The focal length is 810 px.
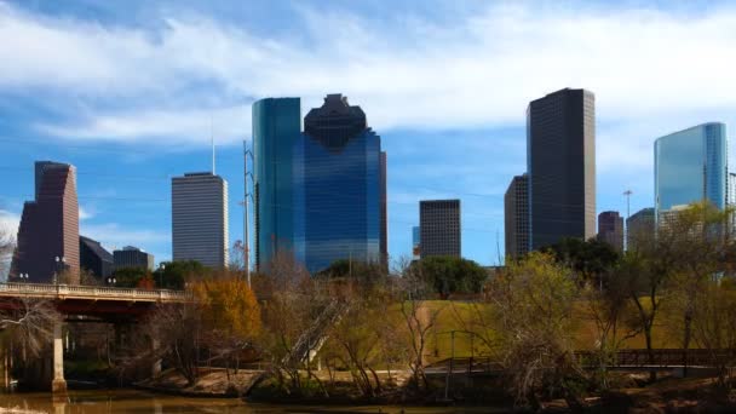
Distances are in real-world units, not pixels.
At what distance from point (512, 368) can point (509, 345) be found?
140cm

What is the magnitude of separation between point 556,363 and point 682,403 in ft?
25.0

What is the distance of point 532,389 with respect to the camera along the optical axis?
45.5m

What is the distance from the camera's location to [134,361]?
77875mm

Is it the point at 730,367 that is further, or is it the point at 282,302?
the point at 282,302

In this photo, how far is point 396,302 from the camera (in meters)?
57.2

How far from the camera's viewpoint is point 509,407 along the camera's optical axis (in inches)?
1976

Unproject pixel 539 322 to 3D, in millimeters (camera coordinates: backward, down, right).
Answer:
(-44188, 6317, 9359)

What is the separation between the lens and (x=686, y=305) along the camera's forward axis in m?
44.9

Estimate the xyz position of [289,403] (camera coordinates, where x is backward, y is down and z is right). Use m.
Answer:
(-57.25, 13.93, -5.53)

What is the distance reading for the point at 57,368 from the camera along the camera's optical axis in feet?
252

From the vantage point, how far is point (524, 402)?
48.1 metres

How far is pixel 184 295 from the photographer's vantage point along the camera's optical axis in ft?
254

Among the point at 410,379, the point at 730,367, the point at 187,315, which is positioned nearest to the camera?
the point at 730,367

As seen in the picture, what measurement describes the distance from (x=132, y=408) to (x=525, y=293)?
3021 centimetres

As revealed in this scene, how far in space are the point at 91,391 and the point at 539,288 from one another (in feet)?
154

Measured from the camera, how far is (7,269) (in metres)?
54.9

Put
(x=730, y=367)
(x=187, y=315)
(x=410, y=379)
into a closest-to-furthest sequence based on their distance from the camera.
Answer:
1. (x=730, y=367)
2. (x=410, y=379)
3. (x=187, y=315)

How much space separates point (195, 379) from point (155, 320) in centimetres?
731

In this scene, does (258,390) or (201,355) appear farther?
(201,355)

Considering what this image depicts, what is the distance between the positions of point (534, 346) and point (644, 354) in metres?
18.3

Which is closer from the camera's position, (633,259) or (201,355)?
(633,259)

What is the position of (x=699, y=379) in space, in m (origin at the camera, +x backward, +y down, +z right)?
(-47.75, 10.19, 19.55)
